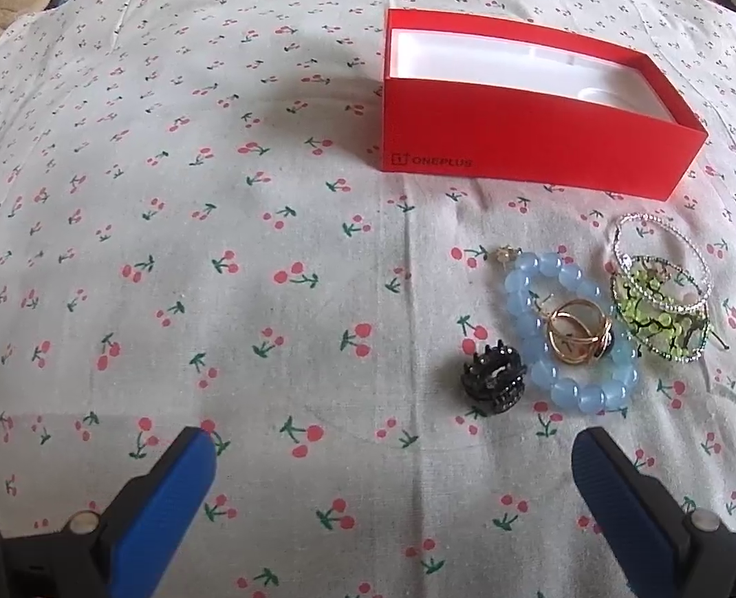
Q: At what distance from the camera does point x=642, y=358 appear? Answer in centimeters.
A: The depth is 15.7 cm.
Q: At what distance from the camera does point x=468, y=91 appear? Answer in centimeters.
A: The depth is 16.9 cm.
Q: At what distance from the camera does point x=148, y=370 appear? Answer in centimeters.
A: The depth is 15.7 cm.
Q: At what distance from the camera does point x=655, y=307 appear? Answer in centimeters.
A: The depth is 17.0 cm.
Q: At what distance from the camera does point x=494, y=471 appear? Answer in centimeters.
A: The depth is 13.5 cm.
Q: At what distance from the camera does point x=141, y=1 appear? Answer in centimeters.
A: The depth is 33.9 cm.
